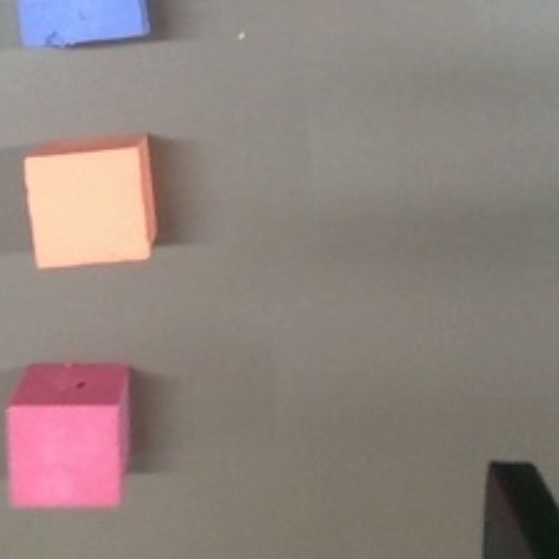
Input: Can you estimate how wide the pinkish-red cube actually is?
A. 0.064 m
B. 0.183 m
C. 0.307 m
D. 0.108 m
Output: A
Input: Range to the orange block?
A. 0.504 m
B. 0.316 m
Output: A
